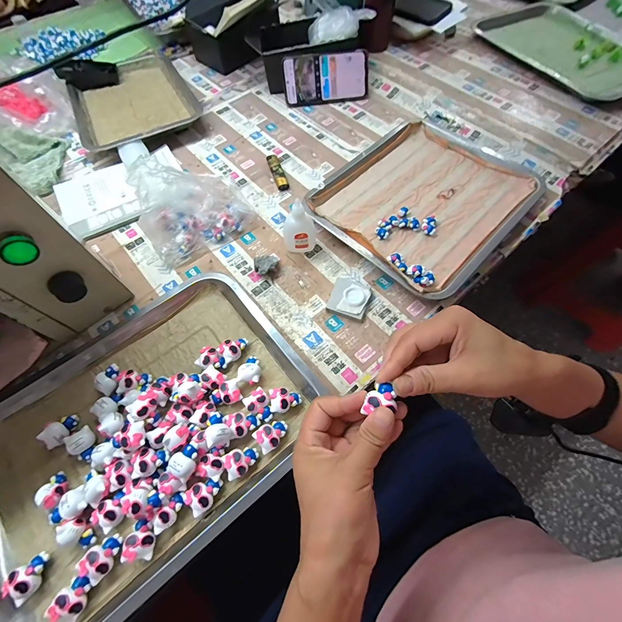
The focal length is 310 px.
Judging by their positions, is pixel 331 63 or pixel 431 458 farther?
pixel 331 63

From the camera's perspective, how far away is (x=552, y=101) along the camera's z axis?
54.5cm

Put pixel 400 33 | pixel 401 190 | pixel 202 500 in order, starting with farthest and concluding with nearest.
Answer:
pixel 400 33
pixel 401 190
pixel 202 500

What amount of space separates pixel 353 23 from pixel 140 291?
1.887 feet

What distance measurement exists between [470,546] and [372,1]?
0.866 metres

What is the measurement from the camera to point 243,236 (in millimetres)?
469

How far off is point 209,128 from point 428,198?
0.425m

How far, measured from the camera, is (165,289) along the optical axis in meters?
0.427

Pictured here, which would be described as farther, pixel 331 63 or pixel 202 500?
pixel 331 63

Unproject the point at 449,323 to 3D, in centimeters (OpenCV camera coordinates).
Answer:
(10.9, 1.0, 24.3)

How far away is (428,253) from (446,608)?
0.394 m

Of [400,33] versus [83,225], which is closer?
[83,225]

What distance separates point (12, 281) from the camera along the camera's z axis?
11.92 inches

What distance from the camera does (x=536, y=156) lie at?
19.73 inches

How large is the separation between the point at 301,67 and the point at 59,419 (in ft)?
2.211

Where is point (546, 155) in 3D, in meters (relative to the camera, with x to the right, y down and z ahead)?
(0.378, -0.249, 0.494)

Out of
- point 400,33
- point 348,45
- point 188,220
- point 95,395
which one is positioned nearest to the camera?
point 95,395

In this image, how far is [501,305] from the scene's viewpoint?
3.730 feet

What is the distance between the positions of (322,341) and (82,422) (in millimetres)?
286

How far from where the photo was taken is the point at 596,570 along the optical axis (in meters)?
0.223

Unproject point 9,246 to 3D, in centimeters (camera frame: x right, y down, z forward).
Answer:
(-26.3, -5.6, 27.0)

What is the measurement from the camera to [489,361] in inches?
9.15

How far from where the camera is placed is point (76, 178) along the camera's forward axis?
20.46 inches
